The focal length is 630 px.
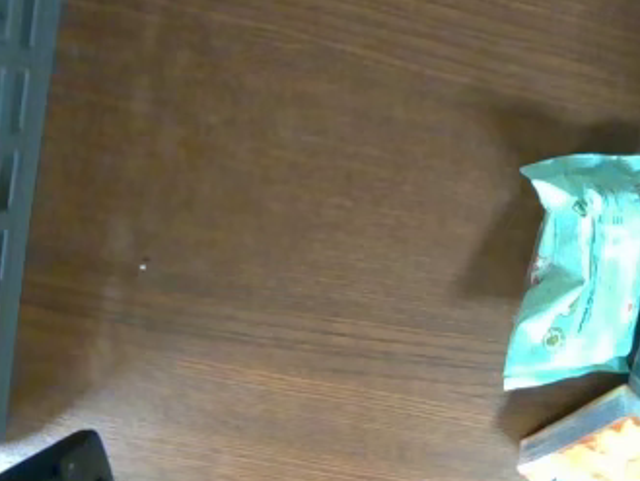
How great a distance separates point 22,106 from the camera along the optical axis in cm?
32.8

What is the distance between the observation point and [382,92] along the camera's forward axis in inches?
13.01

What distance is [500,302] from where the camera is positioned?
34.2 centimetres

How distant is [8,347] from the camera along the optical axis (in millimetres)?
374

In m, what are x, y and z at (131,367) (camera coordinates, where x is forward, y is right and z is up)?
(0.376, -0.103, -0.071)

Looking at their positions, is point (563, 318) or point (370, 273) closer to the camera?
point (563, 318)

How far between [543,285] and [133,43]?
0.243 meters

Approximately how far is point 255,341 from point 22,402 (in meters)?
0.137

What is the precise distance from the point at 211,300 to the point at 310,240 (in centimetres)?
6.5

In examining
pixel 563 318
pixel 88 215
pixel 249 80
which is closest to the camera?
pixel 563 318

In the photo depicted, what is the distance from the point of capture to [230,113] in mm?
343

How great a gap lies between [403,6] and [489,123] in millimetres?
74

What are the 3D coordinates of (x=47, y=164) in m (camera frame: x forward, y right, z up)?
(0.360, -0.140, 0.040)

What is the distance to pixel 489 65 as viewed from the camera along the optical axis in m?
0.320

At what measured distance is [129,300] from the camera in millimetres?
369

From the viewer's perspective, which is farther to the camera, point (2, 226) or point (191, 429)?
point (191, 429)

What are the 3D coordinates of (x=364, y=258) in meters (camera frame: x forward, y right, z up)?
(0.347, 0.026, -0.010)

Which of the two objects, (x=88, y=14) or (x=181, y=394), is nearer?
(x=88, y=14)

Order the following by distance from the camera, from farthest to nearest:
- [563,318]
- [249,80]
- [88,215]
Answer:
[88,215]
[249,80]
[563,318]

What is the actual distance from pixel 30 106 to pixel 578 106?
0.911ft

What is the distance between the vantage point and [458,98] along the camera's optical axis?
32.6 centimetres

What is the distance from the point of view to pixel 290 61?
13.14 inches

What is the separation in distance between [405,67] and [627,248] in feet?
0.476
